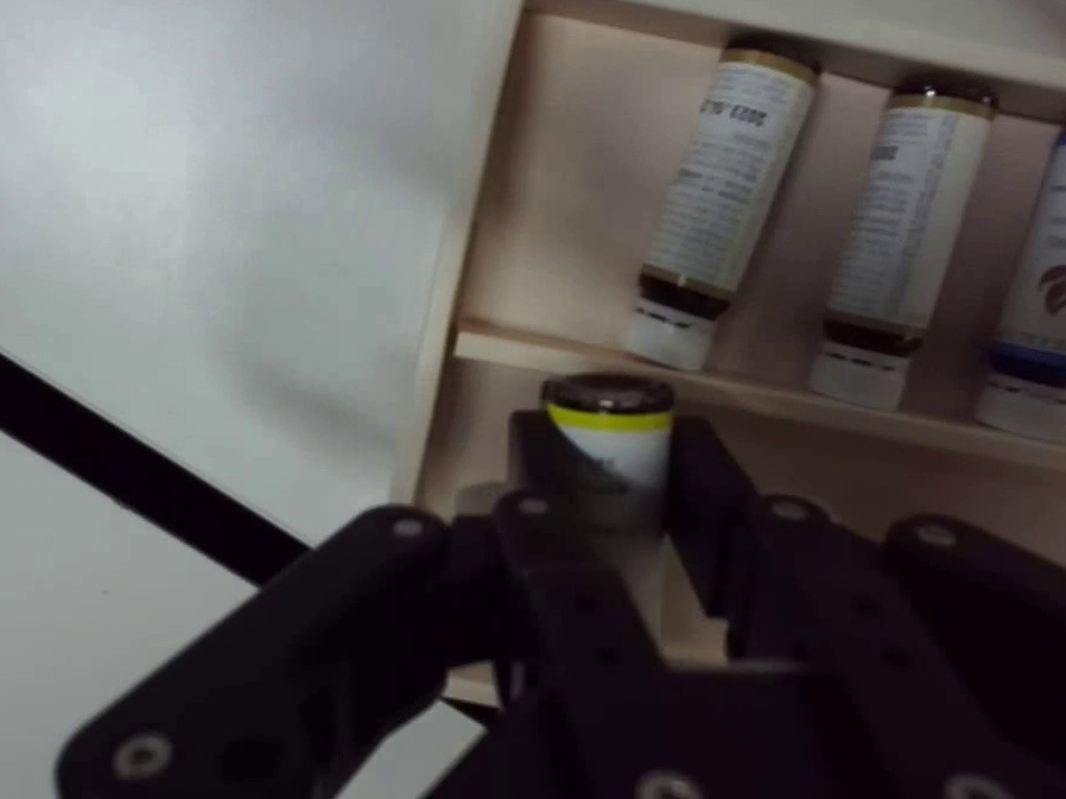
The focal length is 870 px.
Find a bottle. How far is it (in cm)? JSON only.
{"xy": [934, 126], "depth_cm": 20.2}
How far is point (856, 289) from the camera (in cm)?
21.3
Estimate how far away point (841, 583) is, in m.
0.10
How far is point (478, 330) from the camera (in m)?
0.22
